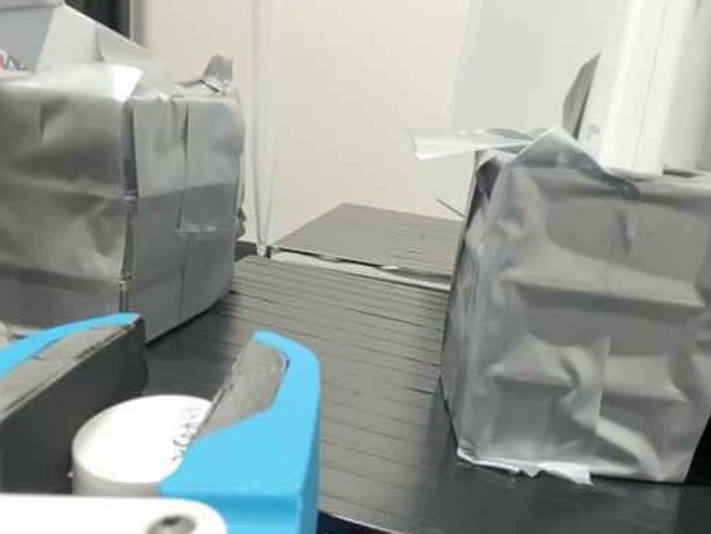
**Question:** Which of the two, the spot at x=498, y=299 or the spot at x=178, y=172, is further from the camera?
A: the spot at x=498, y=299
B: the spot at x=178, y=172
**Answer:** B

**Question:** The spot at x=336, y=151 or the spot at x=600, y=400: which one is farther away from the camera?
A: the spot at x=600, y=400
B: the spot at x=336, y=151
**Answer:** B

**Question:** Tell which is farther away: the spot at x=478, y=161 or the spot at x=624, y=503.
A: the spot at x=478, y=161
B: the spot at x=624, y=503
**Answer:** A

**Question:** Estimate the distance from the camera to the spot at x=386, y=391.
A: 549 millimeters
B: 289 millimeters
**Answer:** B

**Question:** Please estimate how far the spot at x=178, y=172 lies from the spot at x=386, y=391.
A: 68 millimeters
B: 138 millimeters
**Answer:** B

**Question:** Between the spot at x=478, y=161 and the spot at x=624, y=503, what's the distance?
A: 139 millimeters
B: 253 millimeters
**Answer:** A

